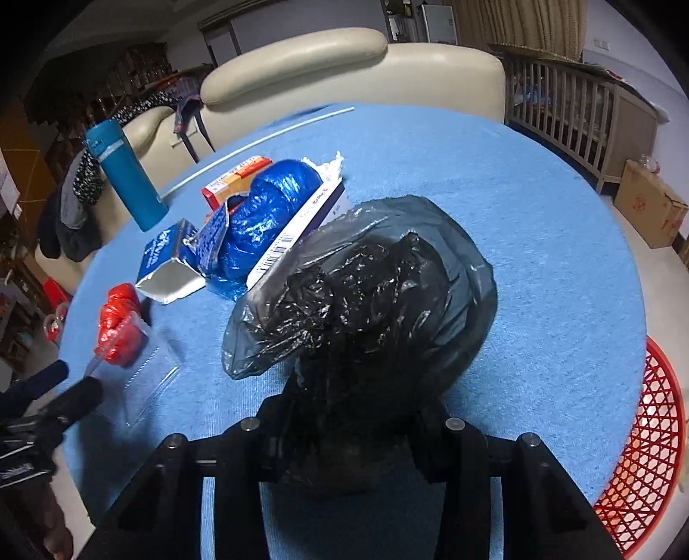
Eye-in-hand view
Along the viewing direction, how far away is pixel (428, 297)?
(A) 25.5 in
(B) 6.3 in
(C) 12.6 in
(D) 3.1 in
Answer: (D)
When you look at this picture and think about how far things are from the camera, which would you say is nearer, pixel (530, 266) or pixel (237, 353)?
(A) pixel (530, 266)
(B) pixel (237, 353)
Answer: (B)
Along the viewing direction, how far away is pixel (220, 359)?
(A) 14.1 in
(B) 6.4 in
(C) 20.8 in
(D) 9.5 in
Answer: (B)
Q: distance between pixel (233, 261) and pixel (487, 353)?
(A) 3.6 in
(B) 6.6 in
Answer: (B)
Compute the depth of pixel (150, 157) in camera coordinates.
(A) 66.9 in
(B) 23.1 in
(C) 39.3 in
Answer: (B)
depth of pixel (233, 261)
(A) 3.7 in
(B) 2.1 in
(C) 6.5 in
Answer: (C)
